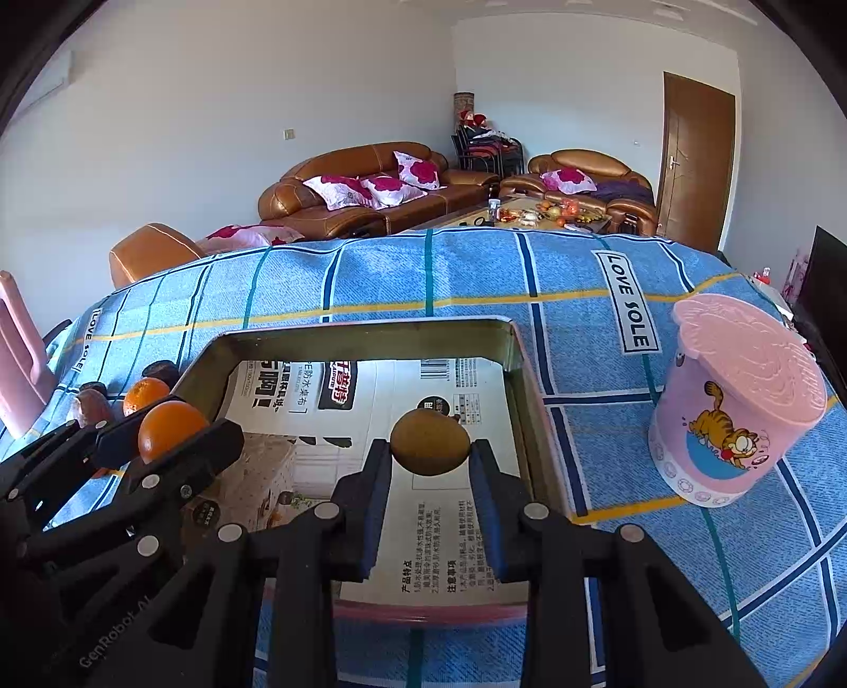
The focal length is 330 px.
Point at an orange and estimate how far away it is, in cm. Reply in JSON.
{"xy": [171, 426], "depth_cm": 9.5}
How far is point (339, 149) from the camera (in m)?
2.376
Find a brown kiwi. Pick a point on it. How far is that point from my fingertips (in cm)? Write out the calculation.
Where the fingertips would meet: pixel (429, 454), depth ≈ 12.9 cm
Brown kiwi: pixel (430, 442), depth ≈ 11.3 cm
Ahead = object depth - fingertip depth = 11.3 - 12.9 = -1.6 cm
Right of the fingertips ≈ 0.0 cm
Down from the fingertips ≈ -0.9 cm
Distance = sqrt(ahead^2 + right^2 + down^2) = sqrt((-1.6)^2 + 0.0^2 + (-0.9)^2) = 1.8 cm
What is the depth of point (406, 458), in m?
0.115
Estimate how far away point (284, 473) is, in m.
0.161
